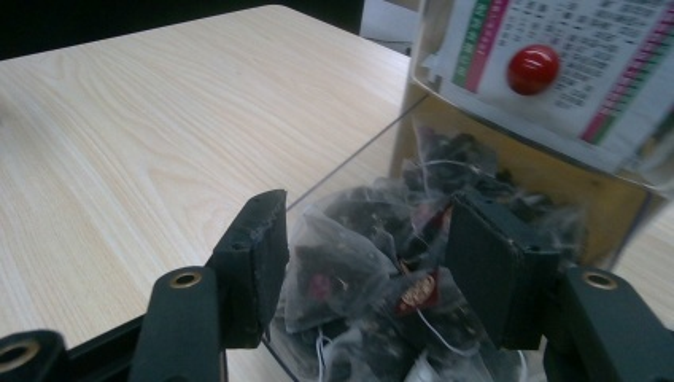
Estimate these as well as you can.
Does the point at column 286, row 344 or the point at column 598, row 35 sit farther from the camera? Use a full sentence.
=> Seen from the camera, of the point at column 286, row 344 and the point at column 598, row 35 the further one is the point at column 286, row 344.
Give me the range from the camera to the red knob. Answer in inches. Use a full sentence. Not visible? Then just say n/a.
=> The red knob lies at roughly 4.7 in from the camera.
